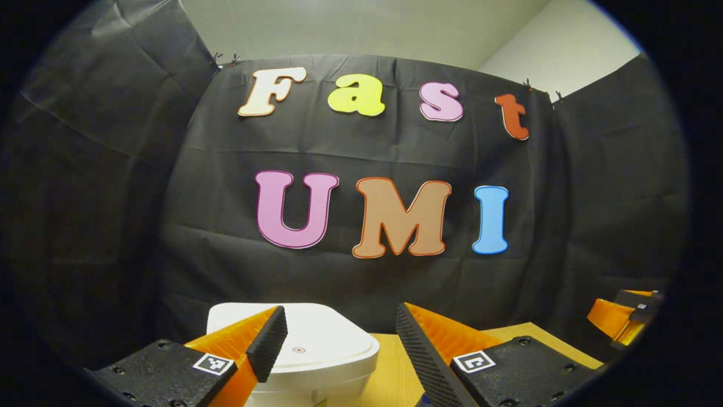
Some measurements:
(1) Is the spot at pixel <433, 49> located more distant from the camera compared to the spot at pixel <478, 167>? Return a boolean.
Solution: True
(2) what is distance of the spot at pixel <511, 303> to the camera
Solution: 70.9 cm
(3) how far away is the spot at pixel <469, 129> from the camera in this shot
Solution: 79.8 cm
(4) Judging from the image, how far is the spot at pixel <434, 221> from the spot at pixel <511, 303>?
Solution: 53.8 cm
